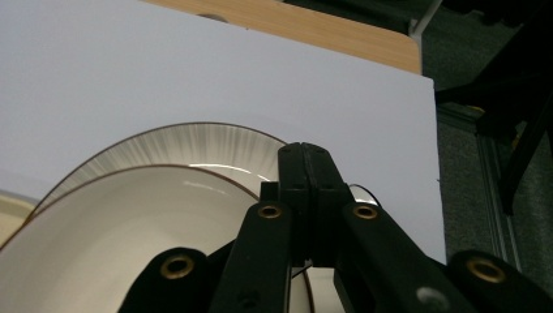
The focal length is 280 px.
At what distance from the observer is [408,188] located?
22.1 cm

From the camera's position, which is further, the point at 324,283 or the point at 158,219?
the point at 324,283

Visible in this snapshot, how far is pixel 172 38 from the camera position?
0.275 metres

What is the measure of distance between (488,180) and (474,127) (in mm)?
250

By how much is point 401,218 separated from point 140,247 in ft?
0.565

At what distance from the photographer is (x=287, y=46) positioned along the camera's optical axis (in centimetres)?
29.0

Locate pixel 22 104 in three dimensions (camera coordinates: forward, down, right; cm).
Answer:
(21.6, -3.9, -19.4)

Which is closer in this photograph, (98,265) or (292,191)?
(292,191)

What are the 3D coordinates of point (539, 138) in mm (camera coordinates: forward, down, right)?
(951, -59, 889)

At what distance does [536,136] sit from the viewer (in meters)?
0.951

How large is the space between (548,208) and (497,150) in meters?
0.252

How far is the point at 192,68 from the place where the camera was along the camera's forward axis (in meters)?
0.257

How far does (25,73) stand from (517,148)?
51.27 inches

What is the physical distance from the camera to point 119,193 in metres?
0.116

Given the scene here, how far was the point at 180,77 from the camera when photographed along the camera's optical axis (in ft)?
0.821

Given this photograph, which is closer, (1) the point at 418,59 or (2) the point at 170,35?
(2) the point at 170,35

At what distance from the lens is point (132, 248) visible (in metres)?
0.126

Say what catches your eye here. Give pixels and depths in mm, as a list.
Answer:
- plate (196, 148): 181 mm
- bowl (98, 240): 119 mm
